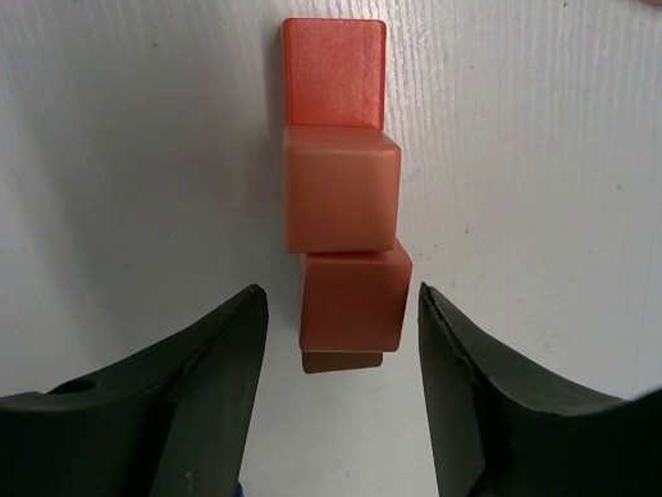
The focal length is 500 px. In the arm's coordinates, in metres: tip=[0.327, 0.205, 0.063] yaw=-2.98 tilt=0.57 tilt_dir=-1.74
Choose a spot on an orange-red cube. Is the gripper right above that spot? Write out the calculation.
Orange-red cube: at (355, 297)
Where the gripper would land: (341, 296)
Error right in the picture: about 0.002 m
Error up in the picture: about 0.005 m
Picture right, in the arm's axes = (cos(yaw), sin(yaw)) = (cos(-2.98), sin(-2.98)) = (-0.987, -0.161)
Picture up, in the arm's axes = (-sin(yaw), cos(yaw)) = (0.161, -0.987)
Move = error right * picture right + error up * picture up = 0.002 * (-0.987, -0.161) + 0.005 * (0.161, -0.987) = (-0.001, -0.005) m
Target = tip + move = (0.327, 0.205) + (-0.001, -0.005) = (0.326, 0.200) m
Distance to move = sqrt((-0.001)^2 + (-0.005)^2) = 0.005 m
Lined up (within 0.02 m)? 0.005 < 0.02, so yes
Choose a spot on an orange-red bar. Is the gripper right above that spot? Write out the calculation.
Orange-red bar: at (334, 54)
Where the gripper would land: (341, 296)
Error right in the picture: about 0.002 m
Error up in the picture: about 0.069 m
Picture right, in the arm's axes = (cos(yaw), sin(yaw)) = (cos(-2.98), sin(-2.98)) = (-0.987, -0.161)
Picture up, in the arm's axes = (-sin(yaw), cos(yaw)) = (0.161, -0.987)
Move = error right * picture right + error up * picture up = 0.002 * (-0.987, -0.161) + 0.069 * (0.161, -0.987) = (0.009, -0.068) m
Target = tip + move = (0.327, 0.205) + (0.009, -0.068) = (0.336, 0.137) m
Distance to move = sqrt(0.009^2 + (-0.068)^2) = 0.069 m
Lined up (within 0.02 m)? 0.069 >= 0.02, so no
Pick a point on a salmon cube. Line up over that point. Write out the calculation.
Salmon cube: at (341, 188)
Where the gripper would land: (341, 296)
Error right in the picture: about -0.001 m
Error up in the picture: about 0.036 m
Picture right, in the arm's axes = (cos(yaw), sin(yaw)) = (cos(-2.98), sin(-2.98)) = (-0.987, -0.161)
Picture up, in the arm's axes = (-sin(yaw), cos(yaw)) = (0.161, -0.987)
Move = error right * picture right + error up * picture up = -0.001 * (-0.987, -0.161) + 0.036 * (0.161, -0.987) = (0.007, -0.035) m
Target = tip + move = (0.327, 0.205) + (0.007, -0.035) = (0.334, 0.170) m
Distance to move = sqrt(0.007^2 + (-0.035)^2) = 0.036 m
Already lined up (within 0.02 m)? 0.036 >= 0.02, so no
